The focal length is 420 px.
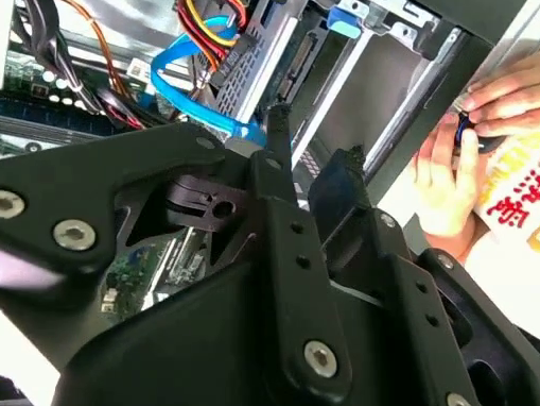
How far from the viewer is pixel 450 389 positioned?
2.79 inches

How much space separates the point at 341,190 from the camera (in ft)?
0.476

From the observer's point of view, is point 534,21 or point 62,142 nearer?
point 62,142

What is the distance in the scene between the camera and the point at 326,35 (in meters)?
0.210

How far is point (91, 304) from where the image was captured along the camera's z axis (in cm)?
7.0

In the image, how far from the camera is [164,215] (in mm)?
109

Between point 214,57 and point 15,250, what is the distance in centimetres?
13.7

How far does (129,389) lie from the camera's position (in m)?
0.055

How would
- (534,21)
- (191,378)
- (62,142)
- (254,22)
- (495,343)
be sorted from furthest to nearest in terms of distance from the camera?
(534,21)
(62,142)
(254,22)
(495,343)
(191,378)

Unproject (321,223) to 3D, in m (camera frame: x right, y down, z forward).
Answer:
(0.018, 0.007, 0.146)

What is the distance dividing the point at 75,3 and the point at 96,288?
0.925 feet

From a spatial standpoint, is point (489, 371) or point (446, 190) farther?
point (446, 190)

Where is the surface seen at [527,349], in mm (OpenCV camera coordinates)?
(58, 33, 95)

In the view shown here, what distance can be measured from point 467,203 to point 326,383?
1.674 ft

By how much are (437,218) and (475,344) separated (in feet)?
1.602

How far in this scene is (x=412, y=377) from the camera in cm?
7.4

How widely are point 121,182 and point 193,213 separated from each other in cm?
3.2

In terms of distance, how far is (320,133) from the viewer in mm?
343

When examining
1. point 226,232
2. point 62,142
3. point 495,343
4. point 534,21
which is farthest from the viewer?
point 534,21

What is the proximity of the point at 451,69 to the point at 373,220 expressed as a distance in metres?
0.143

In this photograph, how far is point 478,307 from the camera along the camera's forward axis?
103mm

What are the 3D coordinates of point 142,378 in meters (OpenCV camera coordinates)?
(-0.017, 0.023, 0.057)

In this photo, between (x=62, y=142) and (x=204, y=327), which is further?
(x=62, y=142)
